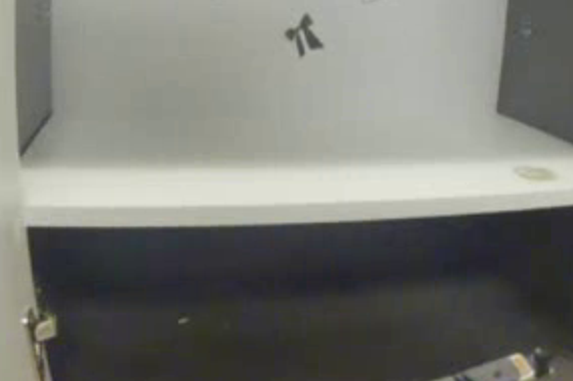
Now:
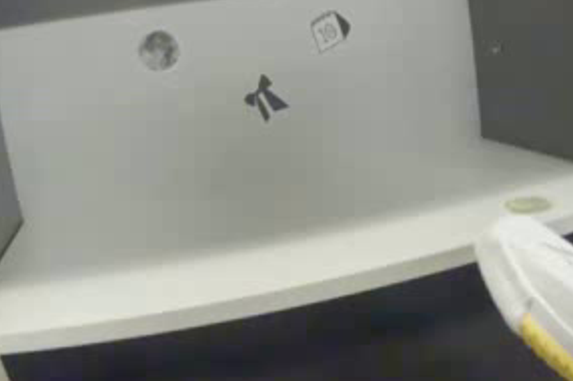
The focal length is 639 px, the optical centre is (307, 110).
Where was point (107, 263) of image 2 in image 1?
[134, 161]
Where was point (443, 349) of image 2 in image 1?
[423, 295]
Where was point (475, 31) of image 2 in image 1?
[511, 10]
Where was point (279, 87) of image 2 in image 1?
[319, 27]
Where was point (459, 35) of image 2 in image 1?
[495, 11]
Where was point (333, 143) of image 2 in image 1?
[357, 91]
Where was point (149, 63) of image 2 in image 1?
out of view
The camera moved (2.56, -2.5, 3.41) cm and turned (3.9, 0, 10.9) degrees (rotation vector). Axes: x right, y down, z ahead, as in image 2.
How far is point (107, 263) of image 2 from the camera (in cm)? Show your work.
Same point in image 1: (134, 161)
Lens distortion: too large to triangulate
Depth ≈ 42.2 cm
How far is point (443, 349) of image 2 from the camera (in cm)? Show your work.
Same point in image 1: (423, 295)
Lens distortion: too large to triangulate
Depth ≈ 56.5 cm
